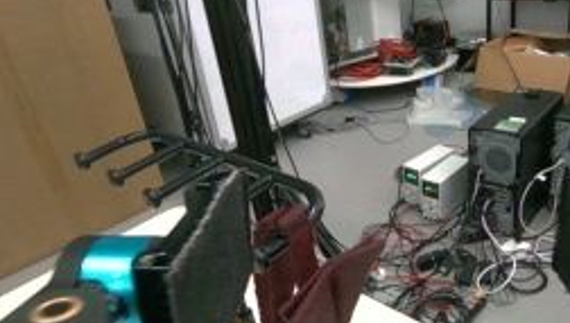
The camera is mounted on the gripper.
- range to the dark red cloth near <311, 308>: 0.2 metres
- point <301, 227> depth value: 0.2 metres
- point <256, 71> camera depth: 1.4 metres
- Euclidean distance the dark red cloth near <311, 308> to point <14, 224>: 1.9 metres
